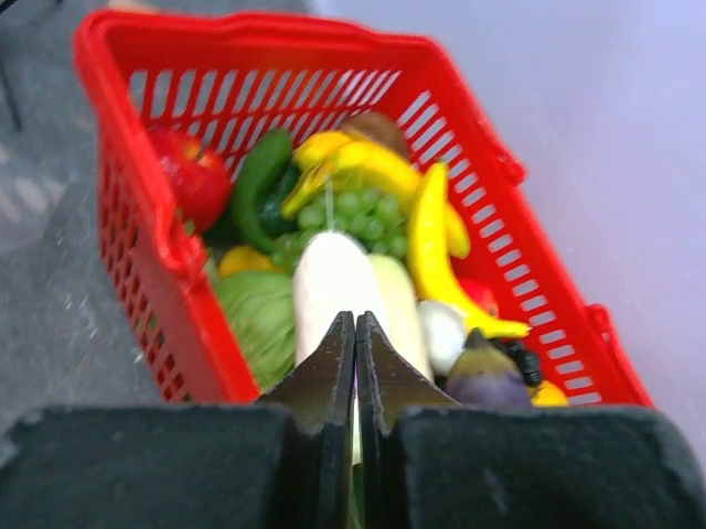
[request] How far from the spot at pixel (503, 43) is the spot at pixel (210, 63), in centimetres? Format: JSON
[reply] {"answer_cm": 38.4}
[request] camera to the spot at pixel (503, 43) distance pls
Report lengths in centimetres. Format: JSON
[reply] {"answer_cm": 55.0}
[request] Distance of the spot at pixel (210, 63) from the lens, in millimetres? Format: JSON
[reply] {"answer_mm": 306}
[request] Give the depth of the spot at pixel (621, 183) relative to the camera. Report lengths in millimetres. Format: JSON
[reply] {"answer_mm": 471}
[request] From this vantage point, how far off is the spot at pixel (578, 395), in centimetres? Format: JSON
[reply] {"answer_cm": 42.0}
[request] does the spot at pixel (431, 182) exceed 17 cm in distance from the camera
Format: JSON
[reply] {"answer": true}
